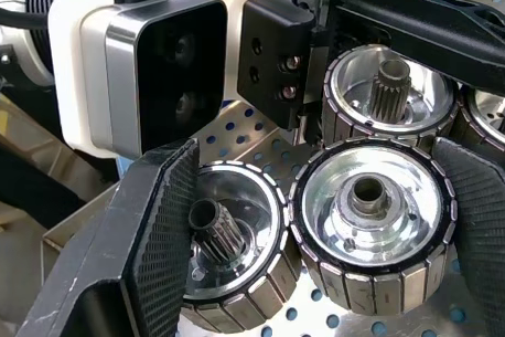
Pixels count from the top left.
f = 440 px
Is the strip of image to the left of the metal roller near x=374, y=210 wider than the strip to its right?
yes
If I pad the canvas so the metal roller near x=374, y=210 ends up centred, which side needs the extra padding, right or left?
right
